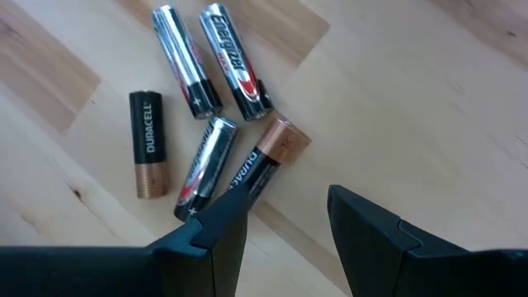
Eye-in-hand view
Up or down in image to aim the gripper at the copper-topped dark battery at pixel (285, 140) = Up
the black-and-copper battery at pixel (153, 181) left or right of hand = Left
